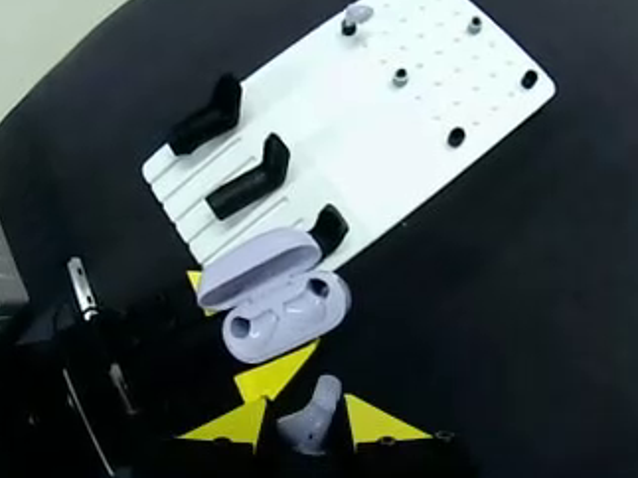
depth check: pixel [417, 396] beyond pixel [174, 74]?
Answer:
no
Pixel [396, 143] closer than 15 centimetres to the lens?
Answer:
no
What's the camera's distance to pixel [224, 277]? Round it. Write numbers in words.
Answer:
fourteen centimetres
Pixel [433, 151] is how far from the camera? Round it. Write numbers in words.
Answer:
twenty-eight centimetres
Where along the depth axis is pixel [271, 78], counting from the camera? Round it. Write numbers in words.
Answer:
thirty centimetres
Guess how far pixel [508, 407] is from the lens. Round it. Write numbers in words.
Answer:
twenty-six centimetres
